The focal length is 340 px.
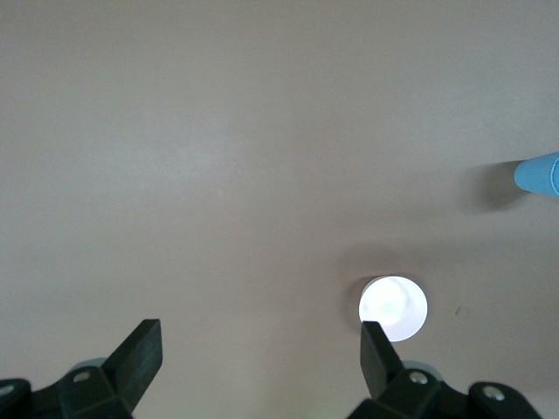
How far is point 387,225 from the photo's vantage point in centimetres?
61.7

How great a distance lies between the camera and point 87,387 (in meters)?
0.10

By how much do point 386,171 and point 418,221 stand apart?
0.357 ft

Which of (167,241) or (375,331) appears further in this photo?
(167,241)

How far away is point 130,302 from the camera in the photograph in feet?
2.13

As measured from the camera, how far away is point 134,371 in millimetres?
124

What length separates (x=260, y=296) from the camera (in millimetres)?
638

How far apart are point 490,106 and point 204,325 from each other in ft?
2.15

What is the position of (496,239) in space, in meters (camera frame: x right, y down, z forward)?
(0.391, 0.048, 0.613)

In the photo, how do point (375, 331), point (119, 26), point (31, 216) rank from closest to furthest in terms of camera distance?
point (375, 331) → point (119, 26) → point (31, 216)

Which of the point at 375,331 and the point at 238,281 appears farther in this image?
the point at 238,281

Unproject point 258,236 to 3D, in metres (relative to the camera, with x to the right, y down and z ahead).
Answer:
(-0.045, 0.044, 0.627)

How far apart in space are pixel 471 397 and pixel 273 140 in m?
0.55

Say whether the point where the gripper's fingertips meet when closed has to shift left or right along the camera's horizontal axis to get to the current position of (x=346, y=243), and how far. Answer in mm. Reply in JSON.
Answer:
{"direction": "right", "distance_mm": 128}

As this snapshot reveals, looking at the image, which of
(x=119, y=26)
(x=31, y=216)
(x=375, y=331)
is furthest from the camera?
(x=31, y=216)

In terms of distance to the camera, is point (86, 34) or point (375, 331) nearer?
point (375, 331)

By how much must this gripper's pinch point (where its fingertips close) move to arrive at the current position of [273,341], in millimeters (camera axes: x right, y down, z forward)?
(-6, 183, 481)

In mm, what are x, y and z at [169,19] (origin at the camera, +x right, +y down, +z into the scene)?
(-199, -343, 594)

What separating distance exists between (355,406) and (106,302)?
523mm

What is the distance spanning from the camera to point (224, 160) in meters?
0.61

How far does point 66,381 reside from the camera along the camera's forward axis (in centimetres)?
10.4

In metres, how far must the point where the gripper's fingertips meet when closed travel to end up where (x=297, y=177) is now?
0.47

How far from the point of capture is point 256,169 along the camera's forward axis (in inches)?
24.21

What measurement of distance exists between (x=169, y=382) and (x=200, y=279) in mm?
221

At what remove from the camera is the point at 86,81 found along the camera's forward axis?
0.61 m

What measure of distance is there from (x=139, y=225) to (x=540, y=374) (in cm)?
80.5

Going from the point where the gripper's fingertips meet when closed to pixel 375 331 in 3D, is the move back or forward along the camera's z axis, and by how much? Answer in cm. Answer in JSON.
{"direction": "back", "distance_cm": 2.9}
